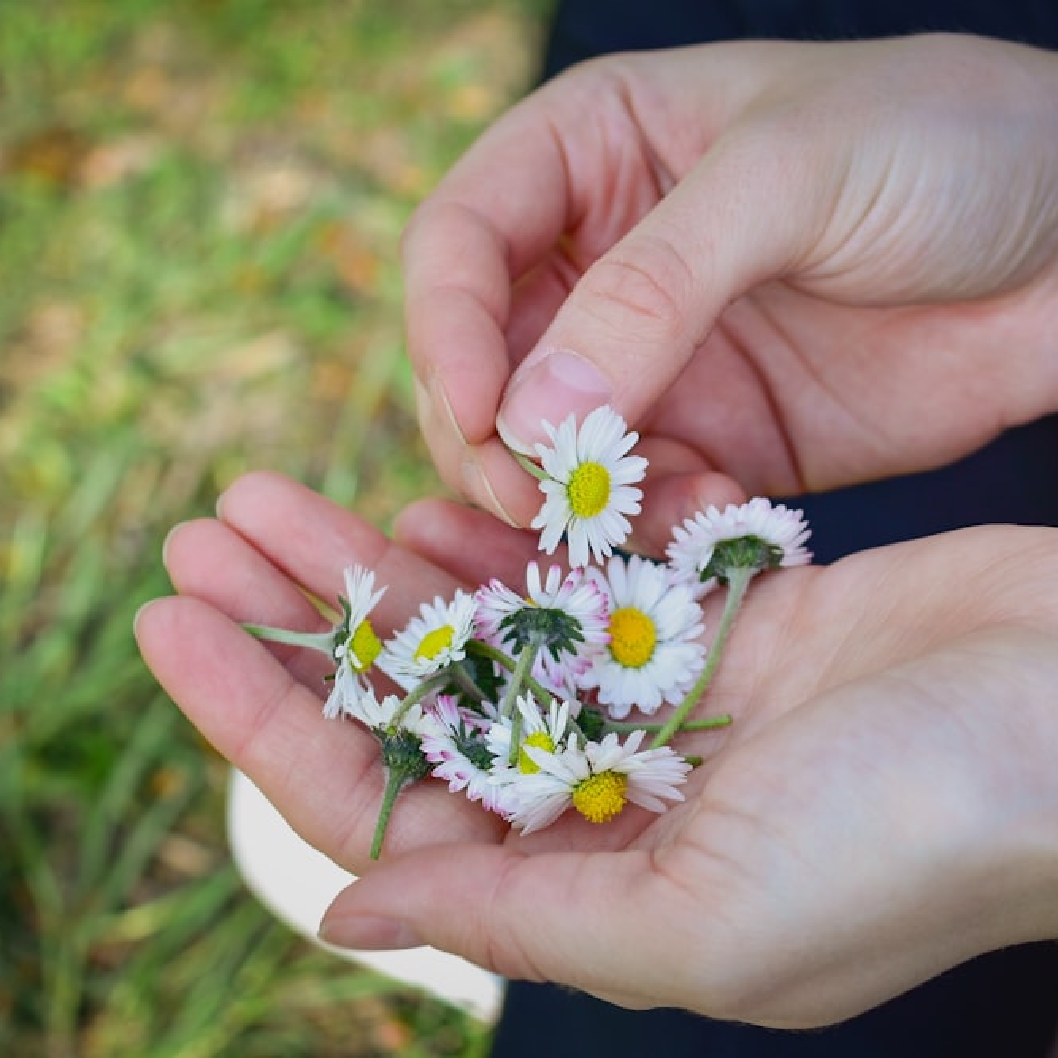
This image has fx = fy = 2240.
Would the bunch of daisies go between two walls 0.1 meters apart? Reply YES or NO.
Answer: YES.
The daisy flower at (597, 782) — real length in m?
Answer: 0.024
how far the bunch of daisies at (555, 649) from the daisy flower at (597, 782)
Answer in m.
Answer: 0.028
